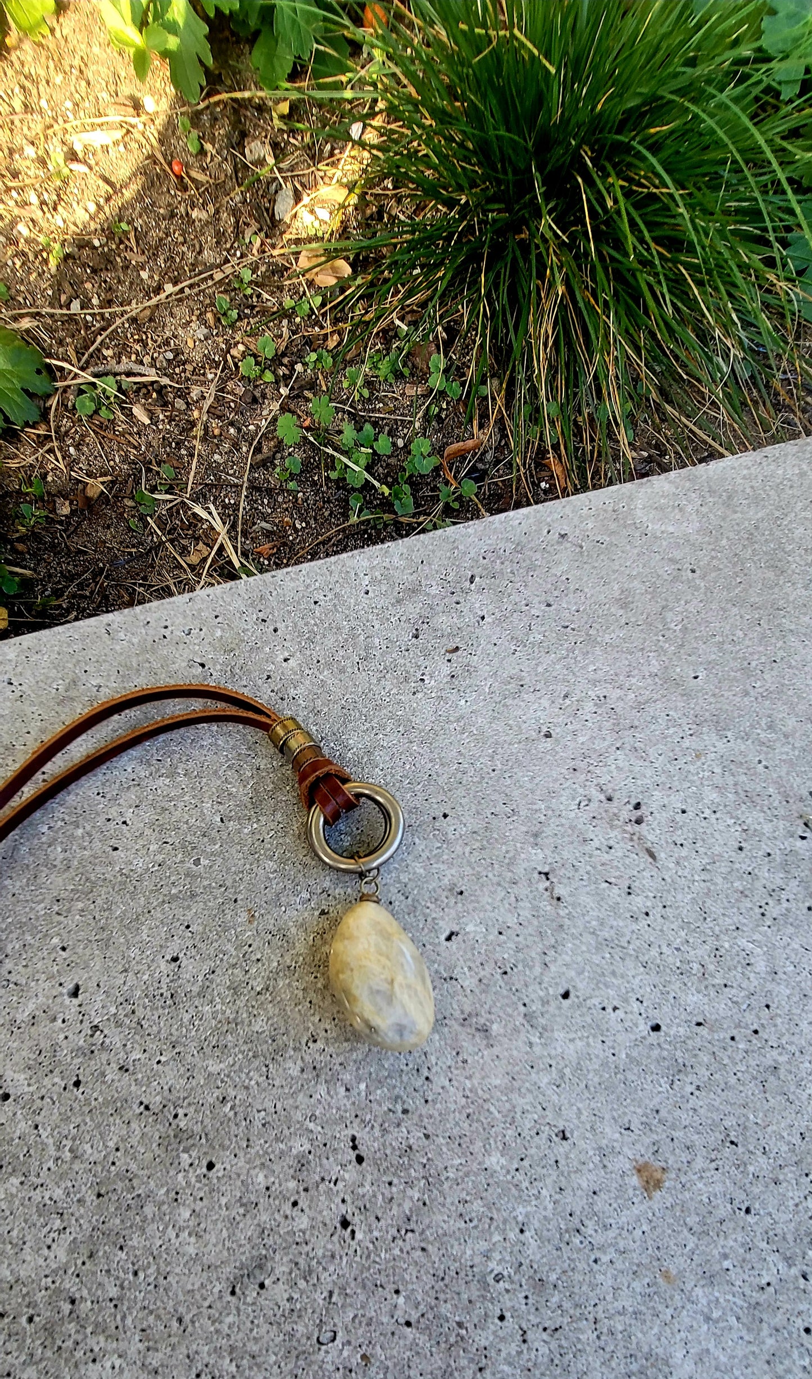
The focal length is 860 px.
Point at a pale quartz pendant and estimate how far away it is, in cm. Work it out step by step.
Location: (381, 978)
Edges: (353, 905), (408, 1048)
Size in pixels = √((408 − 353)² + (1048 − 905)²) = 153 px
True size ≈ 3.6 cm
Distance = focal length × true size / size in pixels = 860 × 3.6 / 153 = 20.2 cm
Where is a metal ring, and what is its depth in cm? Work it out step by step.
Location: (379, 851)
Edges: (316, 854), (400, 809)
Size in pixels = √((400 − 316)² + (854 − 809)²) = 95 px
True size ≈ 2.5 cm
Distance = focal length × true size / size in pixels = 860 × 2.5 / 95 = 22.6 cm
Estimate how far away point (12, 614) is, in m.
0.283
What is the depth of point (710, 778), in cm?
24.0
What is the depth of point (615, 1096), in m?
0.211
